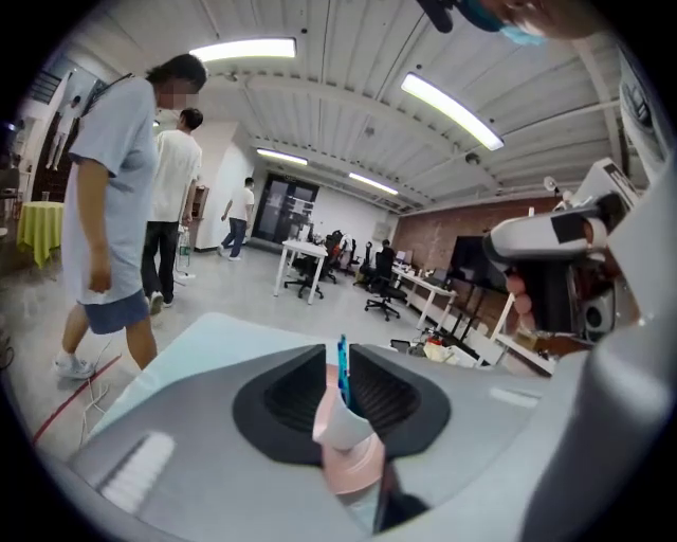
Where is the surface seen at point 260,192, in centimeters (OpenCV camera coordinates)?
(-252.9, -243.4, 438.3)

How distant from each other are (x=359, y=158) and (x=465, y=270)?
3.057m

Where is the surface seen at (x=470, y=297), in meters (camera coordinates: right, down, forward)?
(2.042, 0.447, 2.120)

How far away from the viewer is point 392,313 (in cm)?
287.2

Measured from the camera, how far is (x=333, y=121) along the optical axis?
2063mm

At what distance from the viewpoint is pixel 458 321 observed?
2.057 metres

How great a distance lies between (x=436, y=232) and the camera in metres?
3.451

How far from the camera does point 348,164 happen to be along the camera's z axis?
3388mm

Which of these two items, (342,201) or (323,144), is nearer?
(323,144)

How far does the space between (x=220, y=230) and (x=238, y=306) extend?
2614 mm

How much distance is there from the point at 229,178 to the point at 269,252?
2.331m

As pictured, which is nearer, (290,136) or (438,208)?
(290,136)

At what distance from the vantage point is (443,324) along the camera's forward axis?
8.500 feet

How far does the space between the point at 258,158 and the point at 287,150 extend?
1.123 meters

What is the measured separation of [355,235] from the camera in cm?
464.9

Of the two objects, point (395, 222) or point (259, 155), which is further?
point (395, 222)

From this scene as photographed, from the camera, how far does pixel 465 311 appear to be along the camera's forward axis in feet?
6.176
